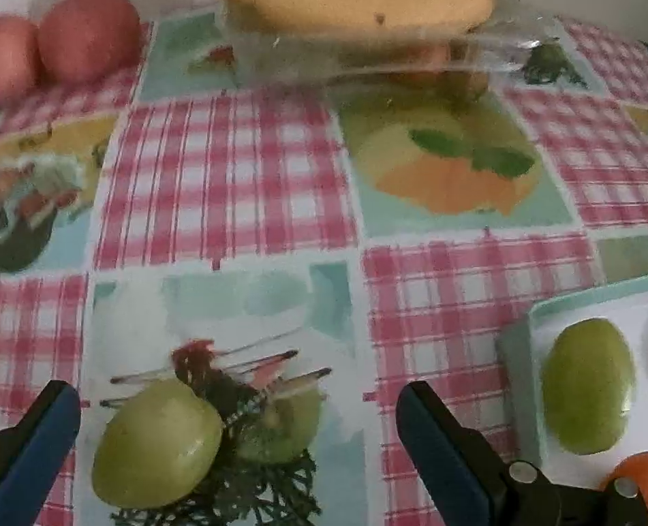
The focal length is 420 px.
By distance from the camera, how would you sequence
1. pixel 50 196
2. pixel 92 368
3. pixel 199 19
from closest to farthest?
pixel 92 368
pixel 50 196
pixel 199 19

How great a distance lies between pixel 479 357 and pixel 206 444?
11.2 centimetres

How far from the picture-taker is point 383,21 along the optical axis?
0.182 m

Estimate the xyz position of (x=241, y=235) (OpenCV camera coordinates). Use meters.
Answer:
(-0.036, -0.012, 0.183)

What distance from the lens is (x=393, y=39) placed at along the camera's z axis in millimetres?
187

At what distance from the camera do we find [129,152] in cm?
21.1

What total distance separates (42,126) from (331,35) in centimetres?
20.4

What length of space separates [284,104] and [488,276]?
14.7 centimetres

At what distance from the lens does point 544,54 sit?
0.281 meters

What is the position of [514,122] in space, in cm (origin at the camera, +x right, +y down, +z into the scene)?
(12.1, -8.5, 23.0)

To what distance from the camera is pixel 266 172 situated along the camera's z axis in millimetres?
201

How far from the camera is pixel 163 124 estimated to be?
0.224 meters

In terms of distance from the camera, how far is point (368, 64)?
199 mm

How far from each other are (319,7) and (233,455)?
0.201 meters

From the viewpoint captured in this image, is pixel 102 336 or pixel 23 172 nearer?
pixel 102 336

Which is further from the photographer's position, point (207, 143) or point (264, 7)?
point (207, 143)

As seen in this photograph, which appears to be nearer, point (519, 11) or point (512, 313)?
point (512, 313)

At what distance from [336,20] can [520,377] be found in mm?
174

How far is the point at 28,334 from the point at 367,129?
0.668ft

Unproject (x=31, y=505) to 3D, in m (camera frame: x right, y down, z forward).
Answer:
(-0.058, 0.052, 0.060)

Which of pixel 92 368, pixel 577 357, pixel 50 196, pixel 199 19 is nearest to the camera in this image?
pixel 577 357

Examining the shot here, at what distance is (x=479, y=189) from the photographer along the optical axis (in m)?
0.199

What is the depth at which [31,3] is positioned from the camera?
257mm
